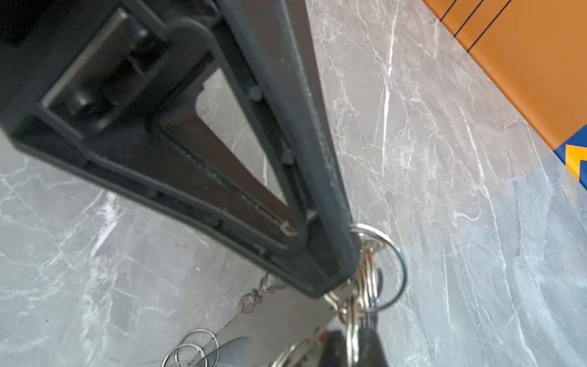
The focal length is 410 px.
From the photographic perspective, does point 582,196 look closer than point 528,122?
Yes

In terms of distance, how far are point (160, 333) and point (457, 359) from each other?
0.679 feet

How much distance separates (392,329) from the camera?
303 millimetres

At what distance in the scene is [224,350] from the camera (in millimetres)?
257

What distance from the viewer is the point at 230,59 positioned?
81 millimetres

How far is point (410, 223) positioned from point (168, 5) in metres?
0.32

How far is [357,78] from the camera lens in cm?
44.1

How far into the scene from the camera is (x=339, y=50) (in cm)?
45.9

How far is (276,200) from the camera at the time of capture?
0.364 feet

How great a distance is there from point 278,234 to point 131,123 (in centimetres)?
4.3

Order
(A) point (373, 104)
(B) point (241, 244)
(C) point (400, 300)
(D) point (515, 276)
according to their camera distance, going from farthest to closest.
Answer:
(A) point (373, 104) > (D) point (515, 276) > (C) point (400, 300) > (B) point (241, 244)

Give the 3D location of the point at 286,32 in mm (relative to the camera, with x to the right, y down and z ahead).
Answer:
(-1, -32, 90)

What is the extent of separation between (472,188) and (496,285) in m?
0.10

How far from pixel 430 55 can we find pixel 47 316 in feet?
1.62

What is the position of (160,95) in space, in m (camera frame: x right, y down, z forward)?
(-0.031, -0.021, 0.103)

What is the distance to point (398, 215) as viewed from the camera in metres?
0.36

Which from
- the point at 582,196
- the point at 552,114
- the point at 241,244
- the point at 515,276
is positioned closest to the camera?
the point at 241,244

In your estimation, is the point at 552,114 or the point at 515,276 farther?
the point at 552,114

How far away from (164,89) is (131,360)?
0.594 feet

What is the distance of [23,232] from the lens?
25.1 centimetres

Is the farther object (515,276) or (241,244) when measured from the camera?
(515,276)

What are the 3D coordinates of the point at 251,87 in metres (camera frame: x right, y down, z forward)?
(-0.008, -0.019, 0.084)

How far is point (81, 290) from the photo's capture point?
248mm
